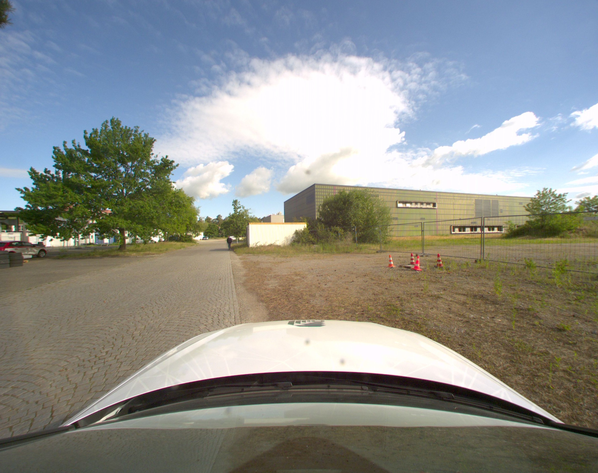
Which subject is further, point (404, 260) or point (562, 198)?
point (562, 198)

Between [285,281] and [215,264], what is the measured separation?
6.61 metres

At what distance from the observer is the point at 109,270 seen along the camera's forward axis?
11.1m

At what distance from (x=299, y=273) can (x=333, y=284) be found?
7.54 ft

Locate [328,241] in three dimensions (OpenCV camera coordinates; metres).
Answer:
(2.68, 0.66, 23.79)

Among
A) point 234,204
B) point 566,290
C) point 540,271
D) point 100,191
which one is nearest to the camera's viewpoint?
point 566,290

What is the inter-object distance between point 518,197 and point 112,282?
81.2 metres

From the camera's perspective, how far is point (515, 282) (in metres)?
6.25

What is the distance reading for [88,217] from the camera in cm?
1690

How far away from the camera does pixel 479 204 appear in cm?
5363

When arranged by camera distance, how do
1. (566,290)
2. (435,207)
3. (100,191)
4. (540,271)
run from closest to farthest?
1. (566,290)
2. (540,271)
3. (100,191)
4. (435,207)

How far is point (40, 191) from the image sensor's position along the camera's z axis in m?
15.2

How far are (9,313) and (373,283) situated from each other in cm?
863

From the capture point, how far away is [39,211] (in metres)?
16.4

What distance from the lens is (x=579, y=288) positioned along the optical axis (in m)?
5.40

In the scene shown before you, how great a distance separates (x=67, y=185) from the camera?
1686 cm

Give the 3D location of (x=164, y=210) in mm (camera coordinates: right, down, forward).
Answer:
(-12841, -2301, 20723)

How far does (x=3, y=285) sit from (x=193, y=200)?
34.3 meters

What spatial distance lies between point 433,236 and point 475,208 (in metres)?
22.3

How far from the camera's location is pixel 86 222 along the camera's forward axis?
17.6 metres

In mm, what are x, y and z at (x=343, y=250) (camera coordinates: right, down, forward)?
(3157, 1212, 17425)

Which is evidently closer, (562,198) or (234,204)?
(562,198)

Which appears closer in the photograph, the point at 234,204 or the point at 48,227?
the point at 48,227
